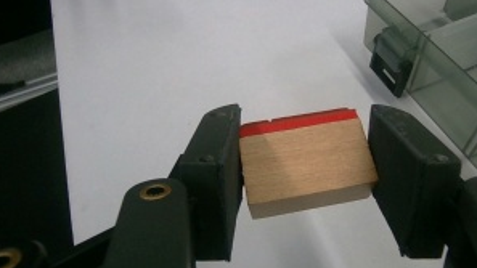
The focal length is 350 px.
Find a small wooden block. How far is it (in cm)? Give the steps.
Position in the image: (305, 153)
Edge pixels: (244, 172), (369, 150)
Size in pixels = sqrt((369 - 244)^2 + (172 - 150)^2) = 127 px
Real size ≈ 3.5 cm
Depth = focal length * real size / size in pixels = 350 * 3.5 / 127 = 9.6 cm
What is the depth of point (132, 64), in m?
0.228
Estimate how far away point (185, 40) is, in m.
0.238
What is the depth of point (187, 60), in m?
0.227
